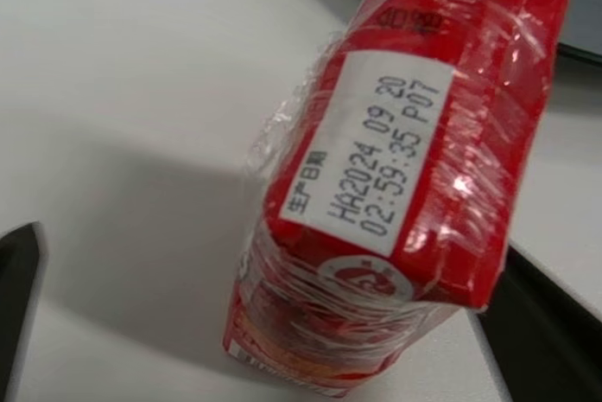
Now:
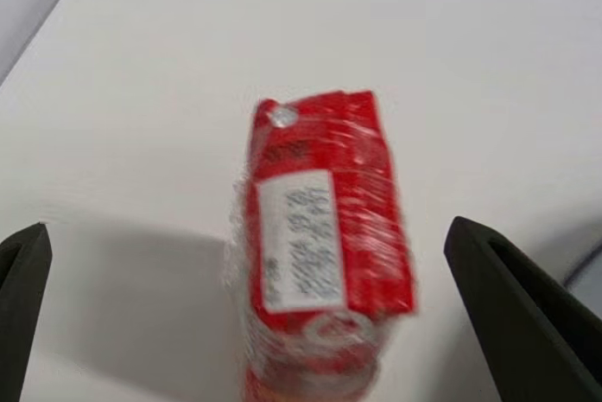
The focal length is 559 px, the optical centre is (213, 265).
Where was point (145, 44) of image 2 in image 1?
out of view
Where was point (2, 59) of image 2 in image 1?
out of view
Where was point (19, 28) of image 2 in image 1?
out of view
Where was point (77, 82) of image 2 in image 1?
out of view
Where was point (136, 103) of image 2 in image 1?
out of view
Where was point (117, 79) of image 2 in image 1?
out of view
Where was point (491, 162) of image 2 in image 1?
out of view
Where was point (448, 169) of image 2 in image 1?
out of view
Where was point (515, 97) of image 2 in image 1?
out of view
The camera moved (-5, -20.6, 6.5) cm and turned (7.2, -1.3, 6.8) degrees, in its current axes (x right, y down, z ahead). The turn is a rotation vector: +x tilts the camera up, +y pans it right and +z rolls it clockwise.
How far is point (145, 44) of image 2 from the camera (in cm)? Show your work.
Match in image 1: out of view, so can't triangulate
Depth by eye ≈ 25.6 cm
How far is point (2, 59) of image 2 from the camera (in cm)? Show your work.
Match in image 1: out of view, so can't triangulate
Depth by eye ≈ 25.7 cm
